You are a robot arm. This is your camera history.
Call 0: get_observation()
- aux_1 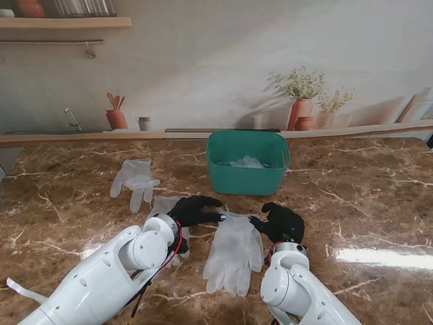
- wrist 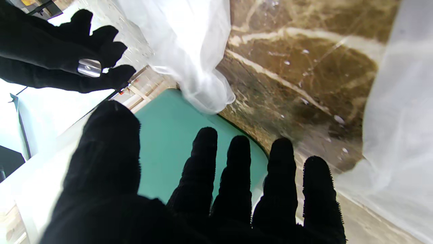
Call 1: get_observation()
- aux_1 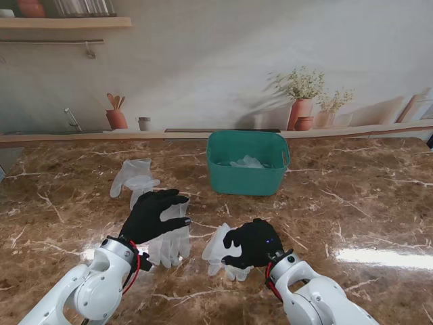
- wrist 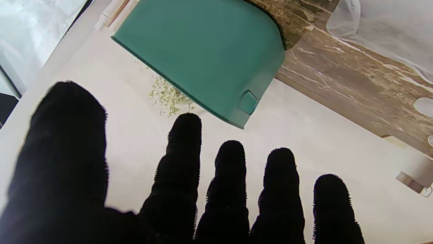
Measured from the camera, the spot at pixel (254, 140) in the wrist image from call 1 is sixty-six centimetres away.
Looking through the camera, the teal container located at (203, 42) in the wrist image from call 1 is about thirty-two centimetres away.
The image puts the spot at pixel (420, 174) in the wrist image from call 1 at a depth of fifty-one centimetres.
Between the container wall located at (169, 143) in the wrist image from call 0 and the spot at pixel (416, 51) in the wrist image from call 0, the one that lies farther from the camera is the container wall located at (169, 143) in the wrist image from call 0.
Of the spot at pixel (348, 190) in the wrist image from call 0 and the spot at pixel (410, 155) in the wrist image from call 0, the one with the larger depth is the spot at pixel (348, 190) in the wrist image from call 0.
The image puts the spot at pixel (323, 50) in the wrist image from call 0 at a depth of nine centimetres.
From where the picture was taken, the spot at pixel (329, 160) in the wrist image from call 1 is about fifty-eight centimetres away.
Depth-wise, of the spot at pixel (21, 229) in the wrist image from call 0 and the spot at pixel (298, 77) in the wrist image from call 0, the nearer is the spot at pixel (298, 77) in the wrist image from call 0.
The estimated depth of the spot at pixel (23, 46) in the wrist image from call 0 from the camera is thirteen centimetres.
